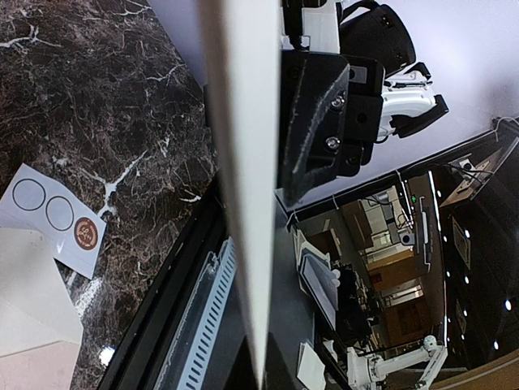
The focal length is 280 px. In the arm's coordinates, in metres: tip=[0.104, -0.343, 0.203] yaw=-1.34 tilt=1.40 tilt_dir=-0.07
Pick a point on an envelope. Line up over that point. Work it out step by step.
Envelope: at (40, 324)
Where the gripper would land: (52, 351)
Offset right in the image: about -0.016 m
Offset up in the image: about 0.017 m
Image right, in the arm's axes = (cos(yaw), sin(yaw)) = (cos(-1.34), sin(-1.34)) = (0.229, -0.973)
Image up, in the arm's axes = (-sin(yaw), cos(yaw)) = (0.973, 0.229)
Move = offset right * image right + offset up * image up = -0.016 * (0.229, -0.973) + 0.017 * (0.973, 0.229) = (0.013, 0.019) m
Goal = tip + move = (0.104, -0.343) + (0.013, 0.019) = (0.117, -0.324) m
Distance to move = sqrt(0.013^2 + 0.019^2) = 0.023 m
Lined up already (within 0.02 m)? 0.023 >= 0.02, so no
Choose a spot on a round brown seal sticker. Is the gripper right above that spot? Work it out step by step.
Round brown seal sticker: at (85, 231)
Where the gripper would land: (52, 351)
Offset right in the image: about -0.011 m, after correcting for the viewing angle (in raw pixels, the point is right of the landing spot)
Offset up in the image: about 0.120 m
Image right, in the arm's axes = (cos(yaw), sin(yaw)) = (cos(-1.34), sin(-1.34)) = (0.229, -0.973)
Image up, in the arm's axes = (-sin(yaw), cos(yaw)) = (0.973, 0.229)
Move = offset right * image right + offset up * image up = -0.011 * (0.229, -0.973) + 0.120 * (0.973, 0.229) = (0.114, 0.038) m
Goal = tip + move = (0.104, -0.343) + (0.114, 0.038) = (0.218, -0.305) m
Distance to move = sqrt(0.114^2 + 0.038^2) = 0.120 m
Lined up (within 0.02 m)? 0.120 >= 0.02, so no
